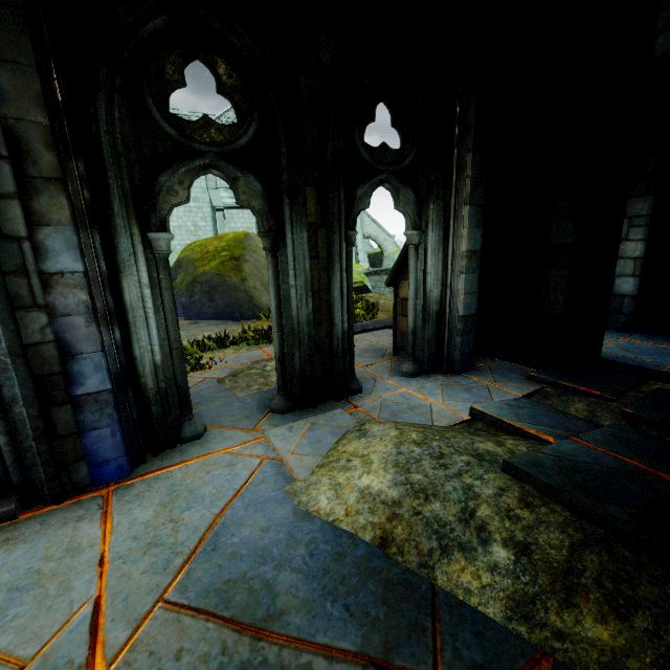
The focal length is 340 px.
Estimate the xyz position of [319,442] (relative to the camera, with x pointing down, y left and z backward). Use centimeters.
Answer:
(115, 16, -359)

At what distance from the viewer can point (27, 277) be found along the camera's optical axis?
8.15 ft

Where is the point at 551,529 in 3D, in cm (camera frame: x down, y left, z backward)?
(122, -136, -211)

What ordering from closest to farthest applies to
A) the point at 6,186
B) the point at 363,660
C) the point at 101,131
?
the point at 363,660 → the point at 6,186 → the point at 101,131

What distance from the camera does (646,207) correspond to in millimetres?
7004

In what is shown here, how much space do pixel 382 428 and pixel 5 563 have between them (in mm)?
3085

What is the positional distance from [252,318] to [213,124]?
918 cm

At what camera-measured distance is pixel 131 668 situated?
1.69 meters

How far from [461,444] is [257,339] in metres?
5.97

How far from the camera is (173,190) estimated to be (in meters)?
3.22

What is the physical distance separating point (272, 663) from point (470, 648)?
101cm

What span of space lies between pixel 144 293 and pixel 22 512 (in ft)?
6.71

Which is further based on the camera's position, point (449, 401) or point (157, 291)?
point (449, 401)

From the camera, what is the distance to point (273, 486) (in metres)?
2.95

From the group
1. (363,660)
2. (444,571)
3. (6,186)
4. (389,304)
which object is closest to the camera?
(363,660)

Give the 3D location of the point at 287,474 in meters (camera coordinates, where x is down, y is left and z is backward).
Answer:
(1.29, 0.44, -3.10)

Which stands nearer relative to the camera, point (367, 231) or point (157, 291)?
point (157, 291)

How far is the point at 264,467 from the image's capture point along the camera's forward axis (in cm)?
321

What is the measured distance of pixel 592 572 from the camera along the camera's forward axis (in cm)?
189

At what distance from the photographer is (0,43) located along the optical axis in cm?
221

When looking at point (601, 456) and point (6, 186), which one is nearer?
point (6, 186)

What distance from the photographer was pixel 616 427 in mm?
3439

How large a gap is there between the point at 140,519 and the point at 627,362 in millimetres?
7276
